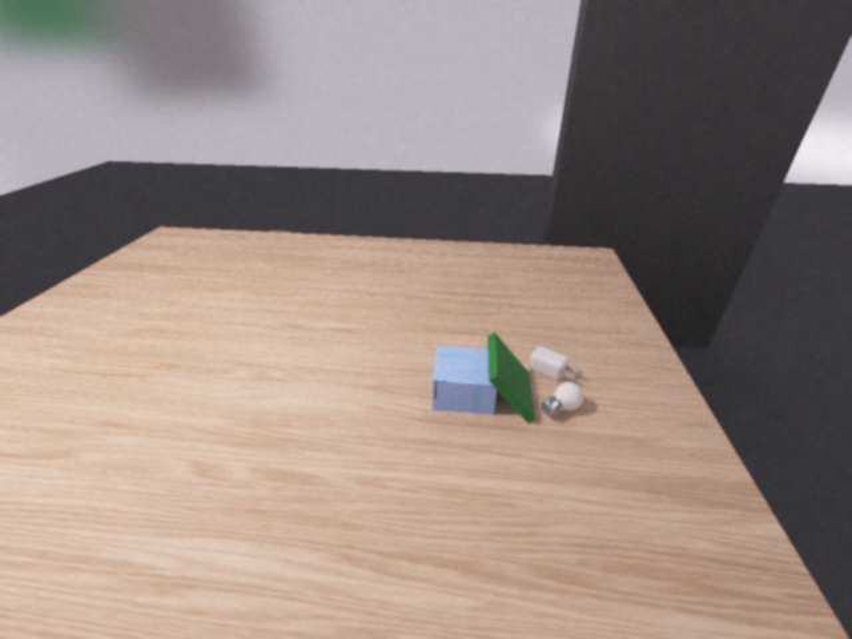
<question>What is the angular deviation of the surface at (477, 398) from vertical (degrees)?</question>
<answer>0</answer>
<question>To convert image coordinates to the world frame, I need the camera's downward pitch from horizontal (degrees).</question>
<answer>33</answer>
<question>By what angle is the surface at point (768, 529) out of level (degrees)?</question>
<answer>0</answer>
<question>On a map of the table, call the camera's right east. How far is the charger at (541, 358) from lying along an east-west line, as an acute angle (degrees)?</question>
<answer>39</answer>
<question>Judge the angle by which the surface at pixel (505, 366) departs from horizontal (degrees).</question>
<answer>51</answer>
